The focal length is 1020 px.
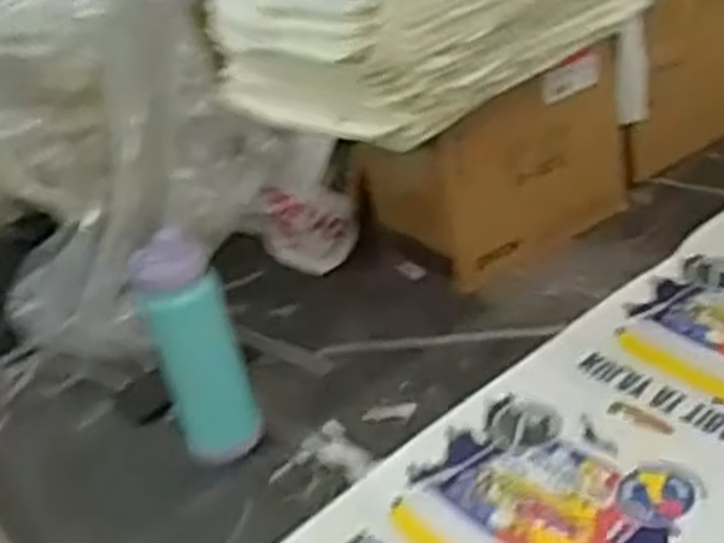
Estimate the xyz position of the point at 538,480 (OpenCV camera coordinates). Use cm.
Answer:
(18.2, 21.4, 105.1)

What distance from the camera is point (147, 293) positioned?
1.11 meters

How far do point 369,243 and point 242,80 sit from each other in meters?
0.34

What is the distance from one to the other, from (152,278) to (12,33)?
0.79 m

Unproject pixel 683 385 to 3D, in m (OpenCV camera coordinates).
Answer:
(0.359, 0.127, 1.132)

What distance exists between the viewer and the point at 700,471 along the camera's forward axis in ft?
3.34

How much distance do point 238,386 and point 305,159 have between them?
0.49 m

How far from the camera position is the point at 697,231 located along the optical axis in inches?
55.17

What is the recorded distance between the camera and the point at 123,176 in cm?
138.6

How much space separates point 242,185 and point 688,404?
0.60 m

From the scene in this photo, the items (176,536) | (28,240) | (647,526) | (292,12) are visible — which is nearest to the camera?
(647,526)

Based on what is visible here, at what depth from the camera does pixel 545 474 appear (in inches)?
41.62

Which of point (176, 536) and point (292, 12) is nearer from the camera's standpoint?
point (176, 536)

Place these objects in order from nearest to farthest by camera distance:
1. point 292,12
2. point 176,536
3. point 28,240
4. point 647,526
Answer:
point 647,526, point 176,536, point 292,12, point 28,240

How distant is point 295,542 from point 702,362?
49.7 centimetres

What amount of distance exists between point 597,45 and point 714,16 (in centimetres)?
31.5

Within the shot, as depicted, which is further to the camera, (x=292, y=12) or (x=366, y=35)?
(x=292, y=12)

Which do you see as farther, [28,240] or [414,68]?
[28,240]

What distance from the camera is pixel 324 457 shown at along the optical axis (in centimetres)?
114.7

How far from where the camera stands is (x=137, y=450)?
1.23 metres

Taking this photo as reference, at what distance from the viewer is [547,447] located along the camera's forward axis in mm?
1096

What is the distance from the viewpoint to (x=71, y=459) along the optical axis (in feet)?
4.07

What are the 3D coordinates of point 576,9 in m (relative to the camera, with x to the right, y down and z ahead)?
(0.274, -0.334, 1.282)
